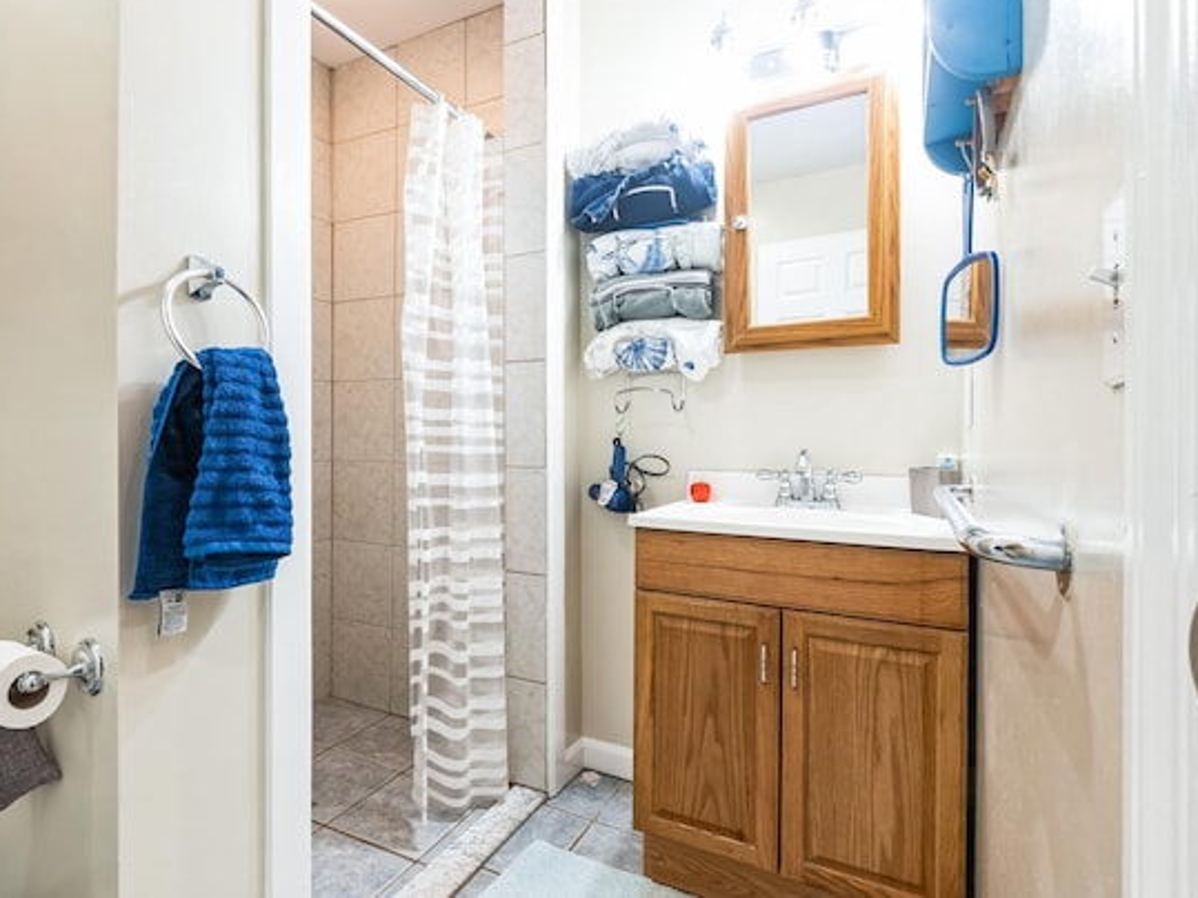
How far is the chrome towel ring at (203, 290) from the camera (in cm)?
85.4
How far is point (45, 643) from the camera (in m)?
0.796
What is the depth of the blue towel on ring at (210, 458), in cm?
79.7
